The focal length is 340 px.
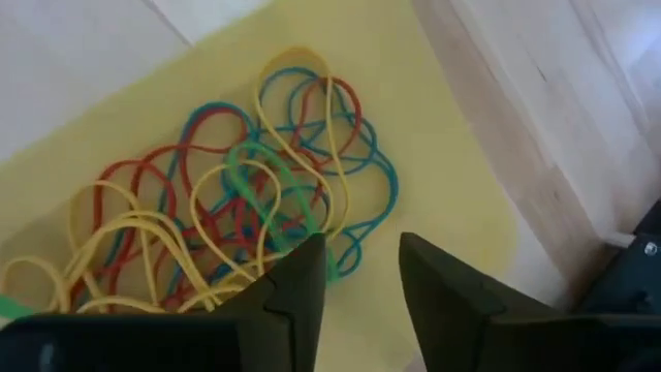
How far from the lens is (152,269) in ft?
0.510

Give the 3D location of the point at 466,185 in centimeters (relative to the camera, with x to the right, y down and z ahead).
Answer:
(8.3, -0.2, 20.7)

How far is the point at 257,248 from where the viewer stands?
0.545 ft

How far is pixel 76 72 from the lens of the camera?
0.137 m

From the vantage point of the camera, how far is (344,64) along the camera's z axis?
0.567ft

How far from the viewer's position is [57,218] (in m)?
0.141

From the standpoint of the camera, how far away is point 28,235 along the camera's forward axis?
13.9cm

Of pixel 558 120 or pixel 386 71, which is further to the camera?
pixel 558 120

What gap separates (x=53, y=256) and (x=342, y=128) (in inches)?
5.63

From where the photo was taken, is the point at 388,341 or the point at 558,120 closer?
the point at 388,341

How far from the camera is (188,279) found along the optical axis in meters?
0.160

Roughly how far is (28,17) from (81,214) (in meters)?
0.080

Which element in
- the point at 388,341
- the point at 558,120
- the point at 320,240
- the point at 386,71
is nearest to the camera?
the point at 320,240

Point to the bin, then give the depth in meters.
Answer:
[434,123], 0.194 meters

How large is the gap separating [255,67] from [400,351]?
0.183 metres

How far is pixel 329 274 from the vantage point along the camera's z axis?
18.5cm

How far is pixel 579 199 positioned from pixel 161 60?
0.278 meters

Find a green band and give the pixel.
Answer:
(275,181)

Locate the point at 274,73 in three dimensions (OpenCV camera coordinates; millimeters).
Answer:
(-28, -55, 162)
